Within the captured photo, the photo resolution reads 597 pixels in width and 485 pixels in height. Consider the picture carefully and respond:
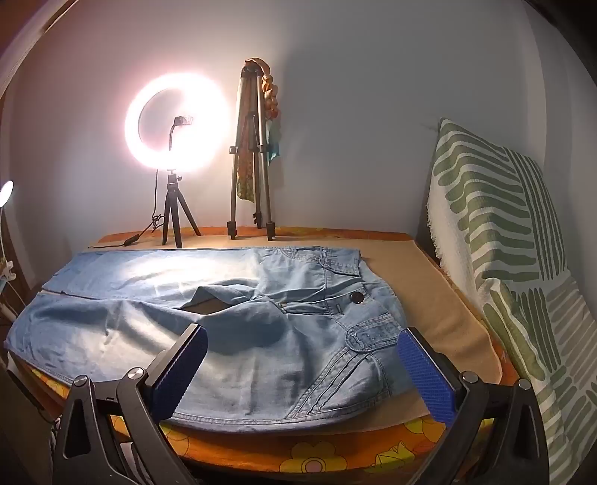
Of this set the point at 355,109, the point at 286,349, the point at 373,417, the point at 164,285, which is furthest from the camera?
the point at 355,109

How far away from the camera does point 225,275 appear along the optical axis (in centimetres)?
48.3

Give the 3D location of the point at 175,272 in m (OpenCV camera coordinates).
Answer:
(-0.296, 0.044, 0.486)

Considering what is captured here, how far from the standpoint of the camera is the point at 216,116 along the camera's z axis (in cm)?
54.4

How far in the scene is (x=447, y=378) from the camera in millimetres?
63

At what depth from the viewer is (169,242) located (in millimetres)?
622

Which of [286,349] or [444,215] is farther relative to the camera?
[444,215]

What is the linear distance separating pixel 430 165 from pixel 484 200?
0.863ft

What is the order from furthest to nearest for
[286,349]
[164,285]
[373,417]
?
[164,285] → [286,349] → [373,417]

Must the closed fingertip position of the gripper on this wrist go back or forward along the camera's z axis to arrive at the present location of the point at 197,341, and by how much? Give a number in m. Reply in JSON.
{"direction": "back", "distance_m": 0.035}

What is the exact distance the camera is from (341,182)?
0.669 m

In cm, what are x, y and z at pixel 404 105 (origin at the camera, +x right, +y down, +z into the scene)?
(31.5, -45.1, 53.5)

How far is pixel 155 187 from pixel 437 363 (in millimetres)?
791

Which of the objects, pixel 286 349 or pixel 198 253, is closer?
pixel 286 349

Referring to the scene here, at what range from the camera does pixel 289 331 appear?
12.77 inches

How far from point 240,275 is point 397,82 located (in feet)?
2.303

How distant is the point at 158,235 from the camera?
0.667 meters

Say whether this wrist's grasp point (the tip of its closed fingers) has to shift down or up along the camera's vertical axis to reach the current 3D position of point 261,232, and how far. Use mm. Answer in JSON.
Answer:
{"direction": "up", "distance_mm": 104}

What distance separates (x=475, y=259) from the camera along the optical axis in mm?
425

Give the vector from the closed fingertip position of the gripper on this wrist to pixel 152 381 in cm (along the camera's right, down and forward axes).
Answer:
(-5.4, 0.9, -6.9)

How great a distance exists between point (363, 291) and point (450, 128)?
58.5cm

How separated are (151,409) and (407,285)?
0.505m

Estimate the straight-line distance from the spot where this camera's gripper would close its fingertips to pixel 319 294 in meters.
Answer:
0.286

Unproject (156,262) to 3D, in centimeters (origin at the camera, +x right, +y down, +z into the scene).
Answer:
(-38.2, 2.2, 52.5)

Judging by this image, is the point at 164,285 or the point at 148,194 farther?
the point at 148,194

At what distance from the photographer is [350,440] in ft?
0.655

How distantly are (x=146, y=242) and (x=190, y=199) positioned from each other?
0.206 meters
